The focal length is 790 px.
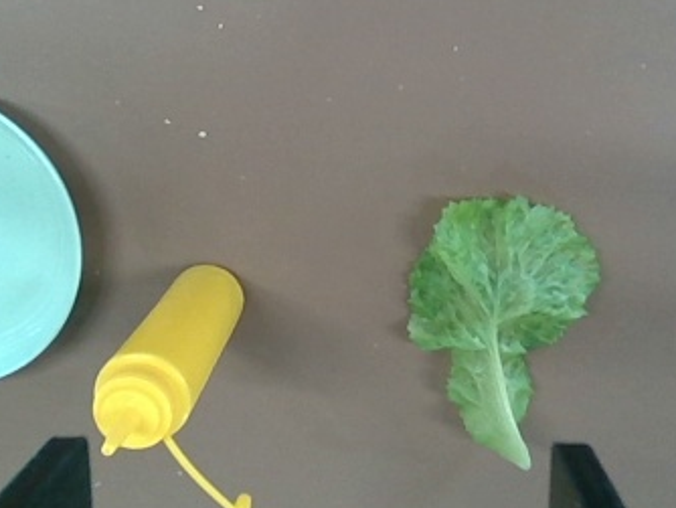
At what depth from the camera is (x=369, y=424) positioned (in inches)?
21.26

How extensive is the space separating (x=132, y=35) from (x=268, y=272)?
0.17 metres

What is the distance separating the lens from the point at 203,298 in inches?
17.73

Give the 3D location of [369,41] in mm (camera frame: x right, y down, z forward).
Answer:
(18, -125, 451)

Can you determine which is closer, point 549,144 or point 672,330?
point 549,144

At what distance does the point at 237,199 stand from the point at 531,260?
0.18 meters

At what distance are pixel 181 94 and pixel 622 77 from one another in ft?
0.86

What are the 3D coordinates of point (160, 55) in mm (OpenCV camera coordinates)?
(-106, -119, 465)

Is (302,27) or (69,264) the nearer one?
(302,27)

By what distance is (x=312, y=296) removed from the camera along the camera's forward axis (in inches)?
20.13

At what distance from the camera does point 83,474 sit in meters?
0.15

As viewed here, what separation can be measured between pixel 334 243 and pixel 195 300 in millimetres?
99

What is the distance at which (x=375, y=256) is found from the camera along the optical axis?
49.8 centimetres

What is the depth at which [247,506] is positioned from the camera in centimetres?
52.9

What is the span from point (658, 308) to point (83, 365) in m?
0.38

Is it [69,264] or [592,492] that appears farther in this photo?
[69,264]

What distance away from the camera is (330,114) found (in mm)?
468

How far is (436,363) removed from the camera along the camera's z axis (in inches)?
20.48

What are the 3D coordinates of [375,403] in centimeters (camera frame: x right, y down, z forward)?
(2.6, 9.9, 53.4)

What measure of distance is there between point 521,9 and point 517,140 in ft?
0.26

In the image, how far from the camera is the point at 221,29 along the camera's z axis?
456mm

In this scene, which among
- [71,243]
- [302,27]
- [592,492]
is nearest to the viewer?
[592,492]

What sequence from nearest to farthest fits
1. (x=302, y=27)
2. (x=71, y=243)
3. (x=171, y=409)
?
1. (x=171, y=409)
2. (x=302, y=27)
3. (x=71, y=243)
